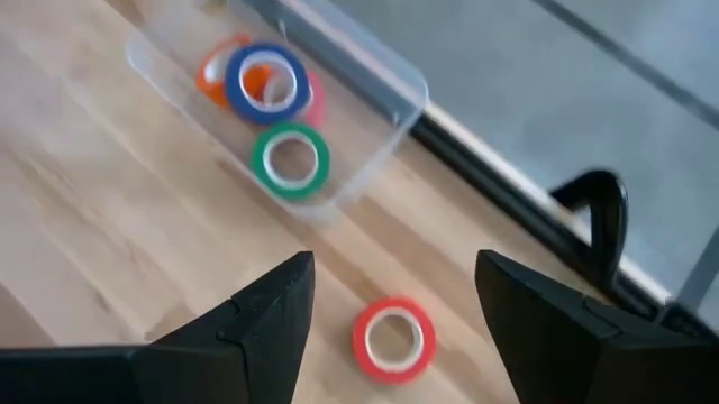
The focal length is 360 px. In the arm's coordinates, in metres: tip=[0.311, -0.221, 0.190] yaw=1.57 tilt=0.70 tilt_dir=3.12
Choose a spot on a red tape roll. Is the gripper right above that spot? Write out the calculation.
Red tape roll: pixel (393, 337)
Spot straight below the gripper: (374, 305)
Offset right in the picture ~ 0.015 m
Offset up in the picture ~ -0.023 m
Picture right, in the arm's axes = (cos(yaw), sin(yaw)) = (cos(1.57), sin(1.57)) = (0.001, 1.000)
Picture up, in the arm's axes = (-sin(yaw), cos(yaw)) = (-1.000, 0.001)
Move = offset right * picture right + offset up * picture up = 0.015 * (0.001, 1.000) + (-0.023) * (-1.000, 0.001) = (0.023, 0.015) m
New position = tip + move = (0.311, -0.221) + (0.023, 0.015) = (0.334, -0.206) m
Length of the move = sqrt(0.023**2 + 0.015**2) = 0.027 m
Lined up (within 0.02 m)? 0.027 >= 0.02, so no
